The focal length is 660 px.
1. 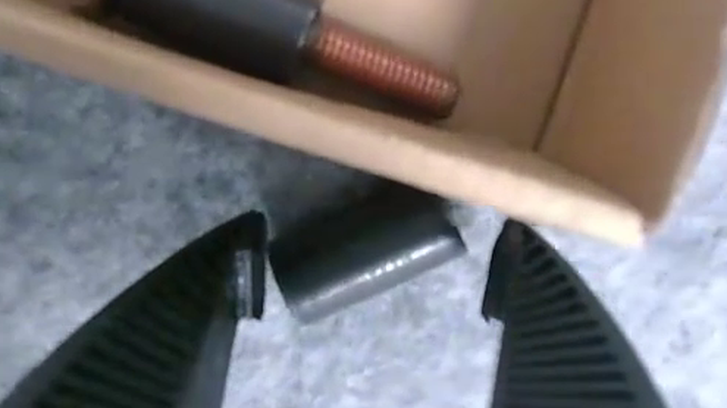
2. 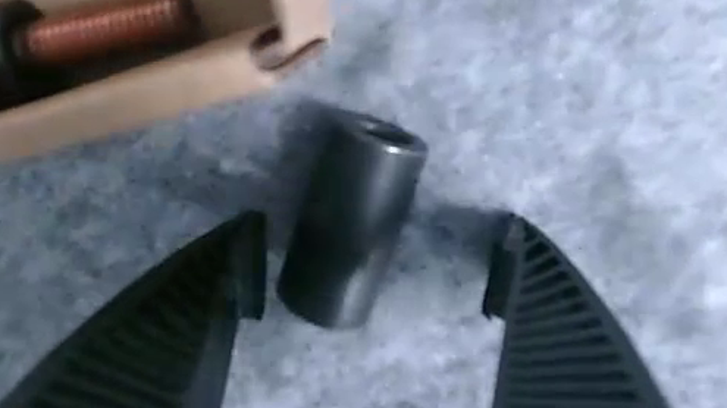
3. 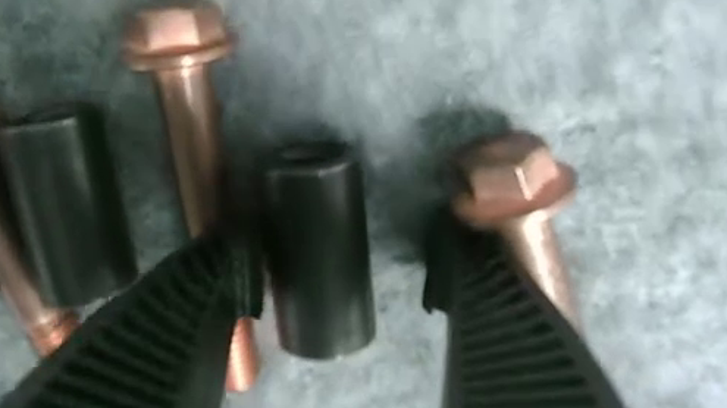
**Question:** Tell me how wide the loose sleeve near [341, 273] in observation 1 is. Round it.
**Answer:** The width of the loose sleeve near [341, 273] in observation 1 is 2 cm.

